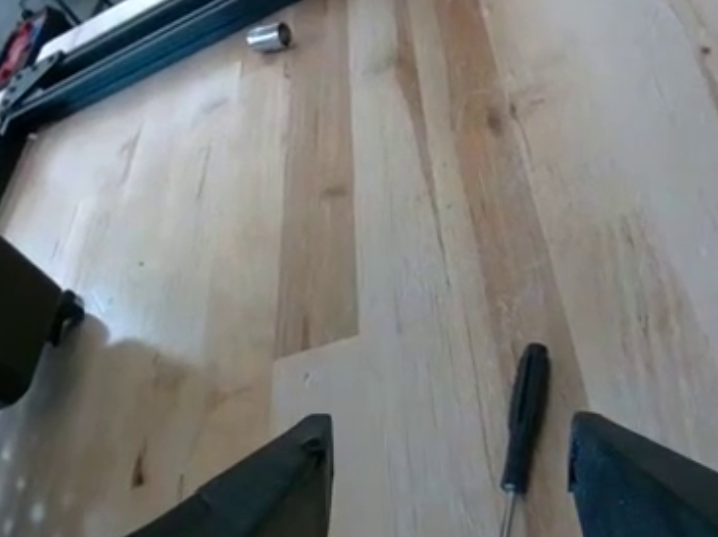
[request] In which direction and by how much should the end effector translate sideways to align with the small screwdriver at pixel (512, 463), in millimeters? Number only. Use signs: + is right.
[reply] +27
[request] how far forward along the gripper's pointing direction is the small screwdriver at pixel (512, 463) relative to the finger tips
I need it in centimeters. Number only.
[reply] 9.1
